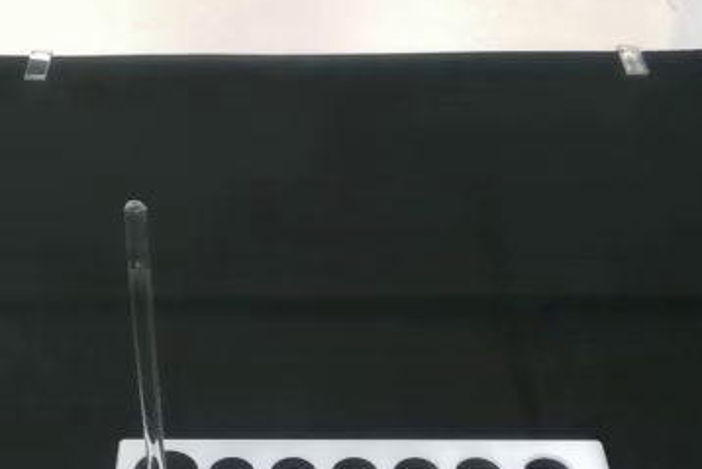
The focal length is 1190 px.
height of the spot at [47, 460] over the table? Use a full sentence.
Measured up from the table, the spot at [47, 460] is at 0.000 m.
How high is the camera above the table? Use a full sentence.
The camera is 0.492 m above the table.
